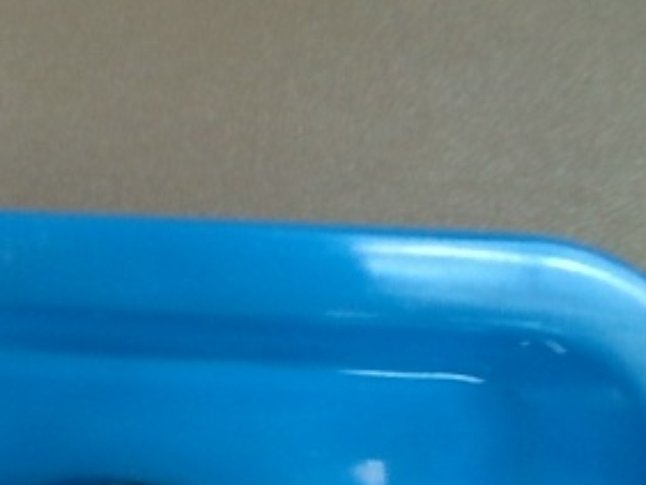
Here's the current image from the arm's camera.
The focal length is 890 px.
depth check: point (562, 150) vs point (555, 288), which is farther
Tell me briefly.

Point (562, 150) is further away.

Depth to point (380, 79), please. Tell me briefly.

Somewhere near 0.163 m.

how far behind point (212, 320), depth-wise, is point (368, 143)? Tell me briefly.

Point (368, 143) is 0.031 m farther back.

